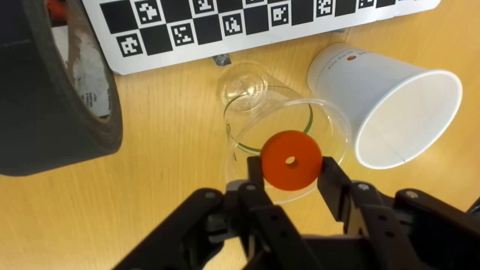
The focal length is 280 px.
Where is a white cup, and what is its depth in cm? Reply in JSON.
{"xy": [404, 113], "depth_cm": 24.5}
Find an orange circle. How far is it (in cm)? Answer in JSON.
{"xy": [290, 175], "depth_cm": 16.0}
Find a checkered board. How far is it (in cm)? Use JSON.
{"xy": [157, 33], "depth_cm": 20.3}
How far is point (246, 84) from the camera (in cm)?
26.6
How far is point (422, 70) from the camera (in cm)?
18.6
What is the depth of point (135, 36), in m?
0.20
